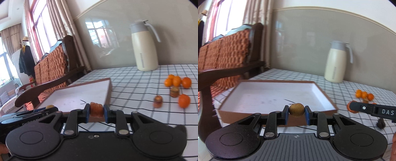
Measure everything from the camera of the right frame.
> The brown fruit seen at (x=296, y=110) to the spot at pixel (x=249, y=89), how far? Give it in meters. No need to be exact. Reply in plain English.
The direct distance between the brown fruit seen at (x=296, y=110) and the spot at pixel (x=249, y=89) works out to 0.31 m.
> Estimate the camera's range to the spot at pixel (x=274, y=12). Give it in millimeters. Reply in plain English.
The spot at pixel (x=274, y=12) appears at a camera distance of 620 mm.
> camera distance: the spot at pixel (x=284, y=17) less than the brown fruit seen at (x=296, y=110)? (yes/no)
no
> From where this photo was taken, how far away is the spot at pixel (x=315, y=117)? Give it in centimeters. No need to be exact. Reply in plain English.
The distance between the lens and the spot at pixel (x=315, y=117) is 10 cm.
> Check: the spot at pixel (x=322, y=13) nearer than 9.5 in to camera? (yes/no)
no
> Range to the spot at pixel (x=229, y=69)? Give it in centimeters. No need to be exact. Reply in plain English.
Along the camera's viewing axis, the spot at pixel (x=229, y=69) is 40 cm out.
